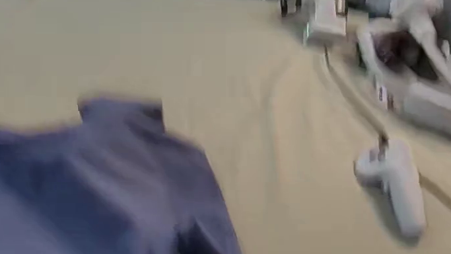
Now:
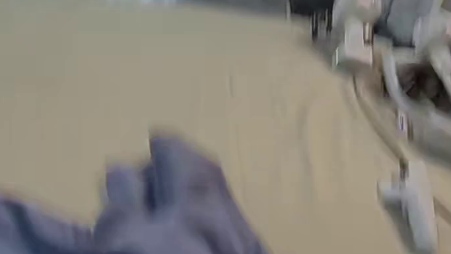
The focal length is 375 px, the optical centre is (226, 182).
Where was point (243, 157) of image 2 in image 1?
[200, 139]
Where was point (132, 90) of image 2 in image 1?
[81, 76]
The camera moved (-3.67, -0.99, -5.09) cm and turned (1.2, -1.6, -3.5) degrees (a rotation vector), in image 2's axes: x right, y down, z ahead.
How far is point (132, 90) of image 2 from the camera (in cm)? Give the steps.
Match in image 1: (81, 76)
Lens distortion: too large to triangulate
Depth by eye ≈ 54.2 cm
